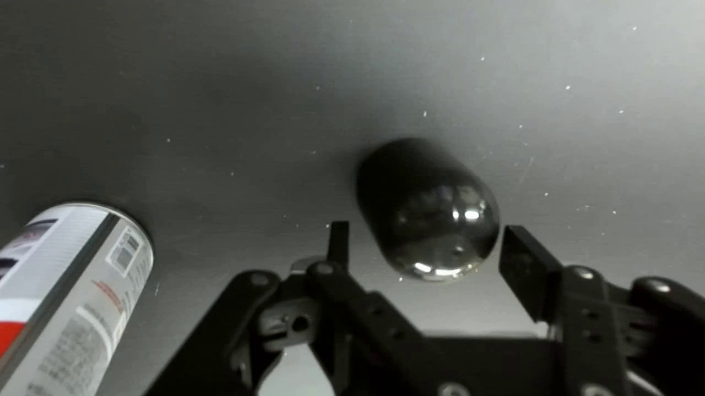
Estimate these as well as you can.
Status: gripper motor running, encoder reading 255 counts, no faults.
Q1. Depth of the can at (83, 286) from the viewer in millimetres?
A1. 133 mm

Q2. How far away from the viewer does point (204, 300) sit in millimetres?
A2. 213 mm

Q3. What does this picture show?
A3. A black two-fingered gripper is positioned at a glossy black rounded object on a dark surface, with a mostly white and grey labelled can partly in view at the left.

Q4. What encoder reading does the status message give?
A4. 255 counts

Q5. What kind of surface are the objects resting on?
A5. A dark, smooth surface with small white specks

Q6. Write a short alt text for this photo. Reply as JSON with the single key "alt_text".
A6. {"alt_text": "A black robotic gripper around a shiny black rounded object, with a printed can lying at the left"}

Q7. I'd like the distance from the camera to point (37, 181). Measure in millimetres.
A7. 170 mm

